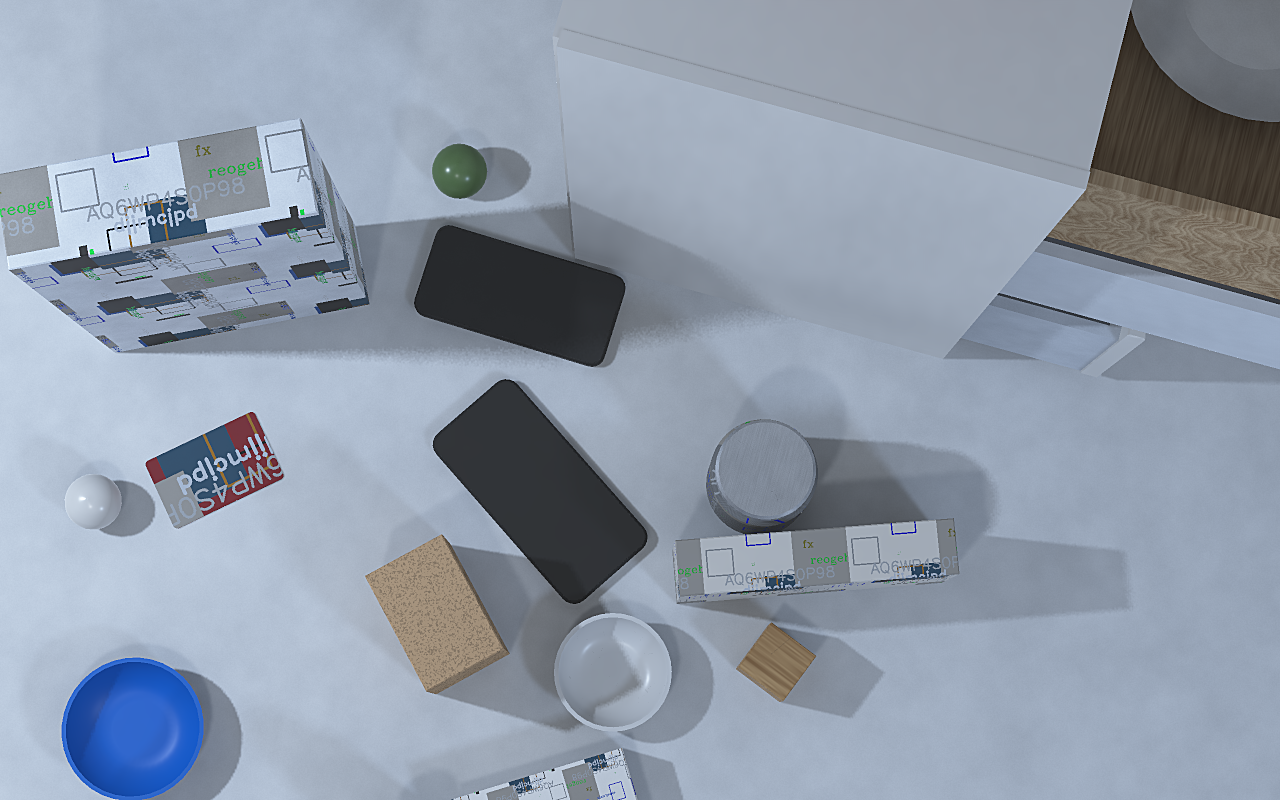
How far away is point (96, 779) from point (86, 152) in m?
0.454

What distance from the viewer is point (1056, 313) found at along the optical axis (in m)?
1.503

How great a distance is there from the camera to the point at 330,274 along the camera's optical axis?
4.978 feet

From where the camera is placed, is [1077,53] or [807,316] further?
[807,316]

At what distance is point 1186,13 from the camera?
131.4 cm

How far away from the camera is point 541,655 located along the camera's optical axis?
1598 mm

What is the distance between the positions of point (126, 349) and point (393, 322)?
192mm

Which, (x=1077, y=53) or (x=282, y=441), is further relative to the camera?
(x=282, y=441)

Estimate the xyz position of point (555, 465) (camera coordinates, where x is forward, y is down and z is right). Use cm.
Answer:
(161.1, 4.7, -6.0)

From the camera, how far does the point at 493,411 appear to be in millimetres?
1616

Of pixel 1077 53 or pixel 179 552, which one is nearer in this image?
pixel 1077 53

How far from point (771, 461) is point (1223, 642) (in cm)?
36.1

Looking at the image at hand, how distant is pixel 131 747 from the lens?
1.582 meters

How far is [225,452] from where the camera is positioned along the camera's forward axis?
1.617m

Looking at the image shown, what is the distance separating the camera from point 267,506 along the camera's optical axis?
161.2cm

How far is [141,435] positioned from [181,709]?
0.199 metres

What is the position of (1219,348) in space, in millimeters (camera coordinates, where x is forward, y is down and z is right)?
(1447, -33, 372)
